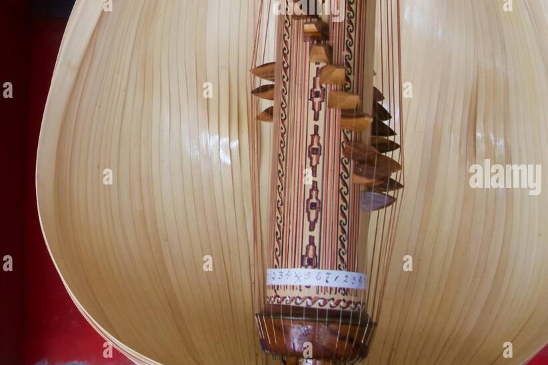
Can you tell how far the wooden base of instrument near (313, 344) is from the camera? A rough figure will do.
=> 0.91 metres
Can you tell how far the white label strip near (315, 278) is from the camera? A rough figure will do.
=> 0.92 metres
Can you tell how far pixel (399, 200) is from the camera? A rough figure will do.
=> 1.07 metres
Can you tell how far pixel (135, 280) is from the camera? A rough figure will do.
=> 1.01 metres
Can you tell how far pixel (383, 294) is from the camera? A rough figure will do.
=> 1.04 metres
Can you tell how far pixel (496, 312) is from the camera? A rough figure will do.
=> 1.02 metres
